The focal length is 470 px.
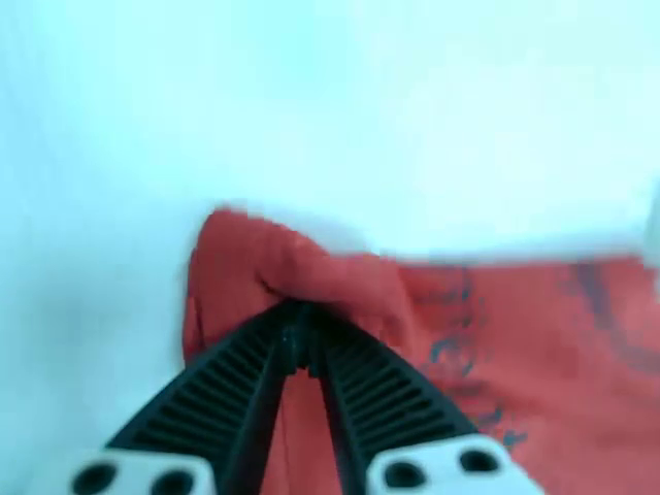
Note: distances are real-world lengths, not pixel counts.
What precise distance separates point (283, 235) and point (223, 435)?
0.05 metres

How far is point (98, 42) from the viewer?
10.4 centimetres

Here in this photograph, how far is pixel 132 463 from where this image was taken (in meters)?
0.07

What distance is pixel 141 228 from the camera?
0.387ft

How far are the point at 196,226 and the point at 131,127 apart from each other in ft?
0.09

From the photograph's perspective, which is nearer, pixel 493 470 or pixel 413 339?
pixel 493 470

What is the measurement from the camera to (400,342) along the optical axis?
135 mm

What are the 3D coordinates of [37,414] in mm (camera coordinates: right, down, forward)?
(-82, 50, 136)

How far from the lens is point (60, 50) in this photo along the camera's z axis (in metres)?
0.10

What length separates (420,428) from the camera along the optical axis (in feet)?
0.27

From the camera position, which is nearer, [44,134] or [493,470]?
[493,470]

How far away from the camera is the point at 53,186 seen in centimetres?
11.4

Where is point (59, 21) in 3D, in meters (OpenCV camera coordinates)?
(-0.056, -0.048, 0.102)

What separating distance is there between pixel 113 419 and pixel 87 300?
0.125ft

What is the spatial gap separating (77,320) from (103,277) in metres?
0.01

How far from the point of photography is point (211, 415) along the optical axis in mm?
89

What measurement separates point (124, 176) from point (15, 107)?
2.8cm

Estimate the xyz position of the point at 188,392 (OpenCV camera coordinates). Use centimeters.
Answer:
(-2.6, 3.0, 9.3)

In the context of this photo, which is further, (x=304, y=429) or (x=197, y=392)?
(x=304, y=429)

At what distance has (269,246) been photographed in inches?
4.68

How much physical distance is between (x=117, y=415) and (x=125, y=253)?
51 mm
